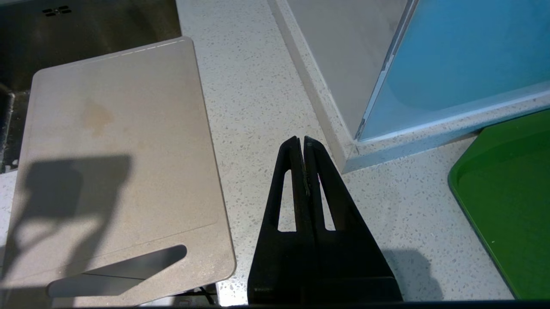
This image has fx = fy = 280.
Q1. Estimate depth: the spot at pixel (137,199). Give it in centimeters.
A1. 34.4

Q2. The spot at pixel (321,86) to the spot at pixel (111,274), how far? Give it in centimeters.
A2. 32.7

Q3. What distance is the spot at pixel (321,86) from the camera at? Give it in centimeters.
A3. 35.3

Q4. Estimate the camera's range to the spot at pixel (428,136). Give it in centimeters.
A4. 31.8

